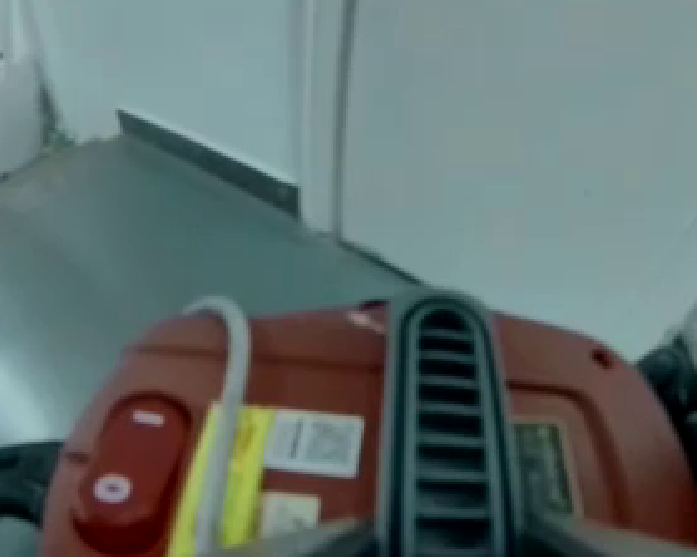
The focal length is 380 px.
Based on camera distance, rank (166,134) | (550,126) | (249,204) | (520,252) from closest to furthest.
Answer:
(550,126) < (520,252) < (249,204) < (166,134)

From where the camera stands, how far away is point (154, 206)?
97.8 cm

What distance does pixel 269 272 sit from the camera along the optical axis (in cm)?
79.9

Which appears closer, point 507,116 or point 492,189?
point 507,116

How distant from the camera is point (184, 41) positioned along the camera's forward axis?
857 millimetres

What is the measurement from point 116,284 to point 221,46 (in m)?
0.544

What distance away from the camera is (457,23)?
1.490ft

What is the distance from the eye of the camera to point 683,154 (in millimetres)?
341

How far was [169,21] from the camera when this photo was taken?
85.2 cm

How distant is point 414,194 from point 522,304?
279 millimetres

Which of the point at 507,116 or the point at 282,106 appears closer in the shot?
the point at 507,116

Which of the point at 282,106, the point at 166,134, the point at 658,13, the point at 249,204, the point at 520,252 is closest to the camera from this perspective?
the point at 658,13

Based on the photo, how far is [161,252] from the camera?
85.5cm

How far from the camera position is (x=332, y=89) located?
643 mm

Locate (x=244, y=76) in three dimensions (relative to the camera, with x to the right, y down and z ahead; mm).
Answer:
(-233, -428, 791)

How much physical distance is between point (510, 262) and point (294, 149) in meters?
0.498

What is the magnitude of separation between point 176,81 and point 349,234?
64.0 centimetres

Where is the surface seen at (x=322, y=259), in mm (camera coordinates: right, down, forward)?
(-56, -40, 821)

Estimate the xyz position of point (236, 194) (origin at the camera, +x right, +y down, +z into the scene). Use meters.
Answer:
(-0.289, -0.216, 0.997)

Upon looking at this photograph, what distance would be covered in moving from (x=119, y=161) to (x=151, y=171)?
17.3cm

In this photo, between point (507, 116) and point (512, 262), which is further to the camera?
point (512, 262)

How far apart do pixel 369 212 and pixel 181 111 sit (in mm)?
655

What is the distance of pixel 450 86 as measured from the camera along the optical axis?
20.13 inches
